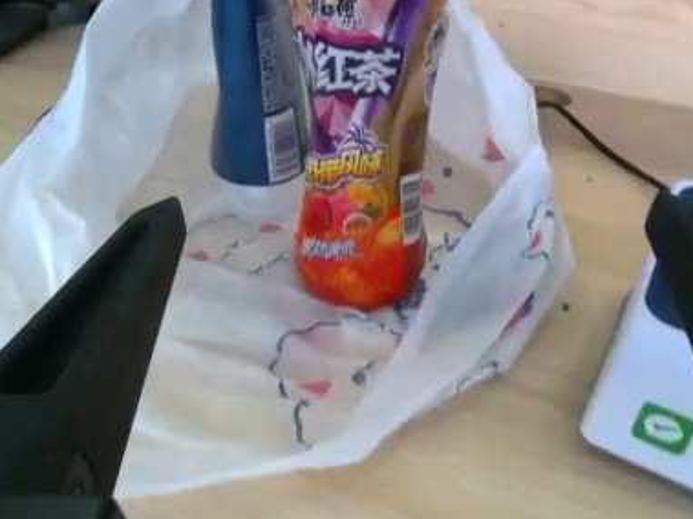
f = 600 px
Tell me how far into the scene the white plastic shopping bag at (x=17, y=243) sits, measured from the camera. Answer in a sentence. The picture puts the white plastic shopping bag at (x=17, y=243) at a depth of 262 mm.
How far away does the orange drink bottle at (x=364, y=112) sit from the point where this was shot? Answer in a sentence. Looking through the camera, the orange drink bottle at (x=364, y=112) is about 237 mm away.
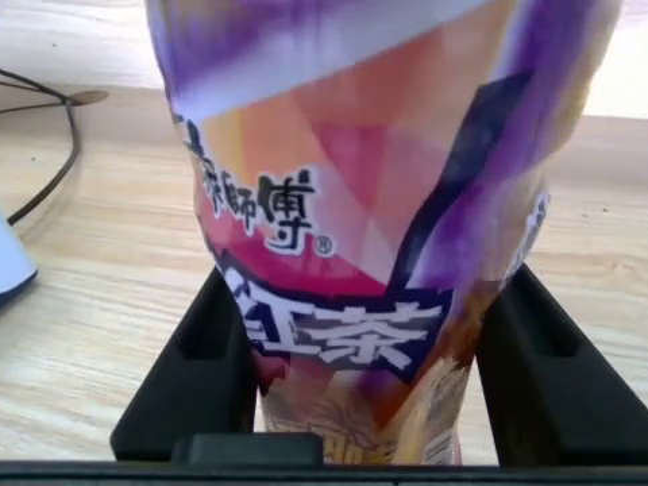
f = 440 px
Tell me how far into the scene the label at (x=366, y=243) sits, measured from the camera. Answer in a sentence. The picture puts the label at (x=366, y=243) at a depth of 60 mm.
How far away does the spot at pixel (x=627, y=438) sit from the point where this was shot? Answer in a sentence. Looking through the camera, the spot at pixel (x=627, y=438) is about 64 mm away.
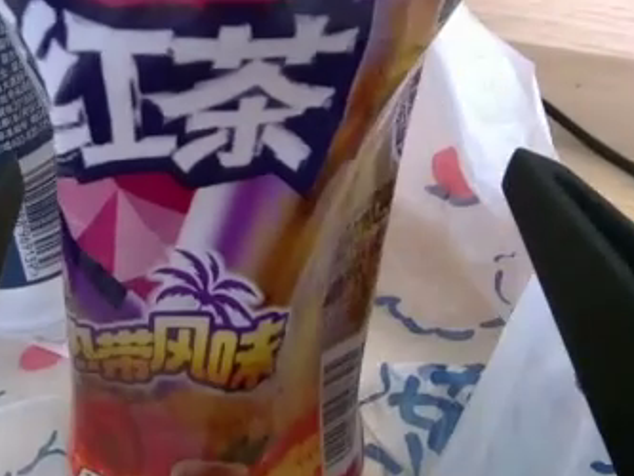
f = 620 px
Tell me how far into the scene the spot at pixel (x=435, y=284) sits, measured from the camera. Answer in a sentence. The picture puts the spot at pixel (x=435, y=284) at a depth of 214 mm.
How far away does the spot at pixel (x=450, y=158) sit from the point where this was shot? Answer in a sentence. Looking through the camera, the spot at pixel (x=450, y=158) is about 212 mm away.
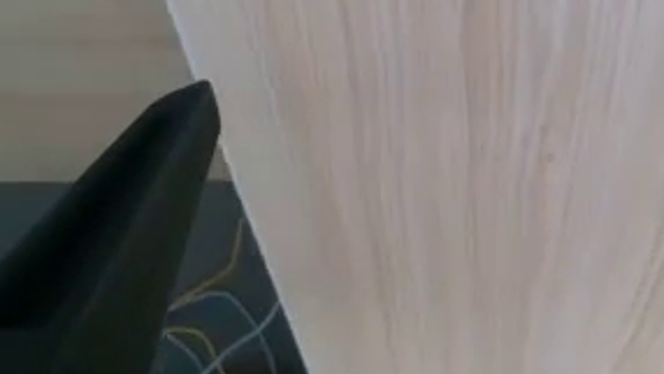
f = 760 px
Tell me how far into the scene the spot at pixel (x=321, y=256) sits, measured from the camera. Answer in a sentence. The picture puts the spot at pixel (x=321, y=256) at a depth of 683 mm.
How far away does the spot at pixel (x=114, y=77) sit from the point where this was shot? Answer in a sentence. Looking through the camera, the spot at pixel (x=114, y=77) is about 1279 mm away.
